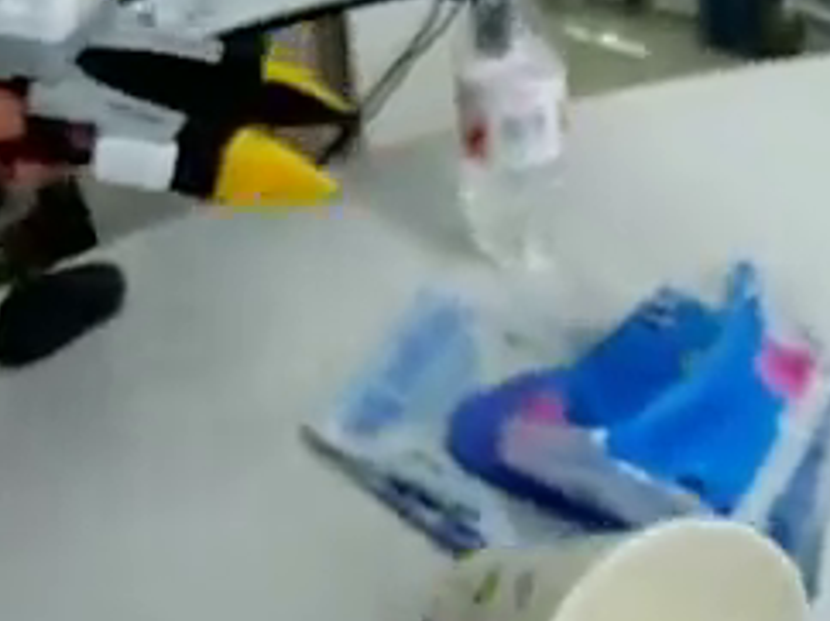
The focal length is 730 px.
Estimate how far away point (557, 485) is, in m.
0.265
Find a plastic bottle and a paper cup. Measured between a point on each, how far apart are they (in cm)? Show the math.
Plastic bottle: at (516, 73), depth ≈ 34.9 cm
Paper cup: at (673, 615), depth ≈ 13.5 cm
Gap in the image plane ≈ 20.1 cm
Depth gap = 34.9 - 13.5 = 21.4 cm
Straight-line distance = √(gap in the image plane² + depth gap²) = √(20.1² + 21.4²) = 29.4 cm
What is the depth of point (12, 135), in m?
0.224
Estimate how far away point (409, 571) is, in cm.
26.3
